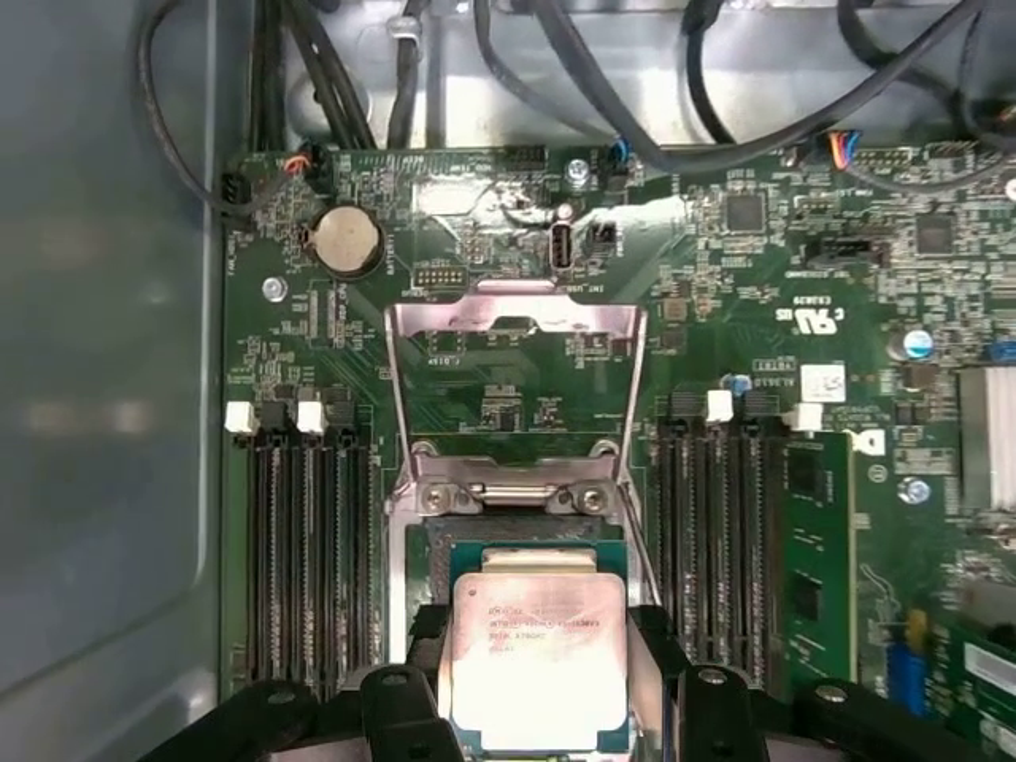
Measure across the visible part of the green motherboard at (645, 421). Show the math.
Real size ≈ 21.6 cm
Edges: (227, 421), (959, 421)
Apparent size = 959 - 227 = 732 px
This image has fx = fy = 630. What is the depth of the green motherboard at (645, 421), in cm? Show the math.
Depth = focal length * real size / apparent size = 630 * 21.6 / 732 = 18.6 cm
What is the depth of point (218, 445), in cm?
19.1
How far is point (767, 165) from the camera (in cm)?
19.5
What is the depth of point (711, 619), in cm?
18.6
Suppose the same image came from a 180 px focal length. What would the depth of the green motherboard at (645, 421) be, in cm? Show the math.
Depth = focal length * real size / apparent size = 180 * 21.6 / 732 = 5.3 cm
